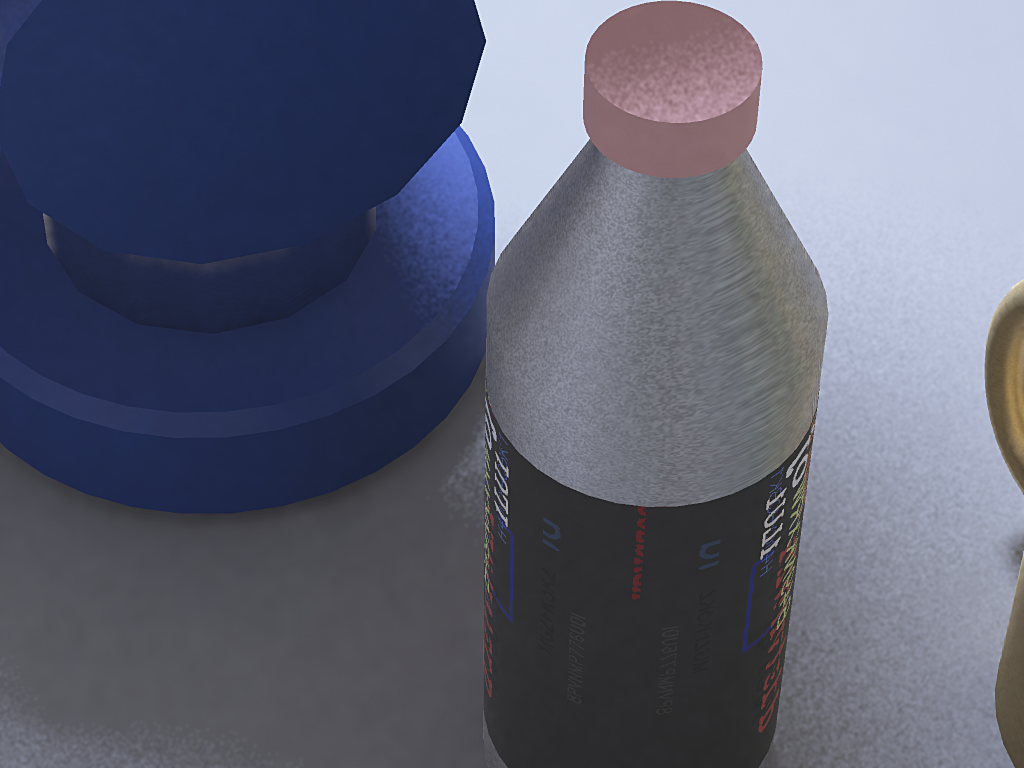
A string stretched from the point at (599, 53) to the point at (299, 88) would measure 5 inches.
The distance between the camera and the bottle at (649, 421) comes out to 22 inches.
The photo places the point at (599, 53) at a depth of 21 inches.
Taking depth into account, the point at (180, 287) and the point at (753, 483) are 7 inches apart.
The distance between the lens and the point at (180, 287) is 28 inches.
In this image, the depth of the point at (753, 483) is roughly 23 inches.
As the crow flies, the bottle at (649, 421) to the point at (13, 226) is 9 inches.
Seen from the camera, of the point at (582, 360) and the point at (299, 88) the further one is the point at (299, 88).
